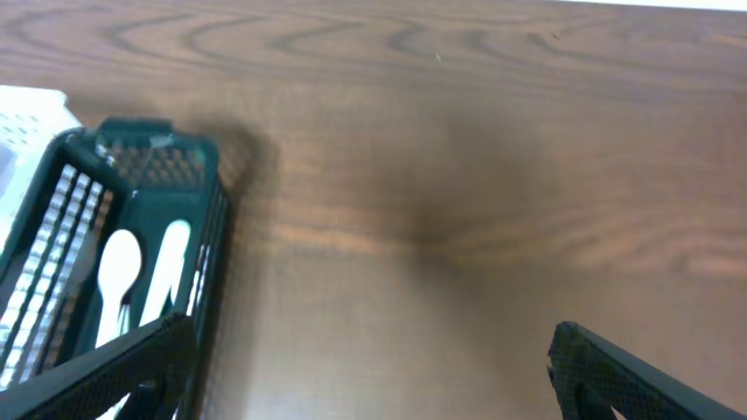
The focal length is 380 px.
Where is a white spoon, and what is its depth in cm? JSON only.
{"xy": [120, 263], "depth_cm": 32.2}
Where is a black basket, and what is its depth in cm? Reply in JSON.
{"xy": [125, 176], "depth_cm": 33.4}
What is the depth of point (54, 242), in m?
0.281
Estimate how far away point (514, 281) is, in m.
0.341
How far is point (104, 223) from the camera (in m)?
0.330
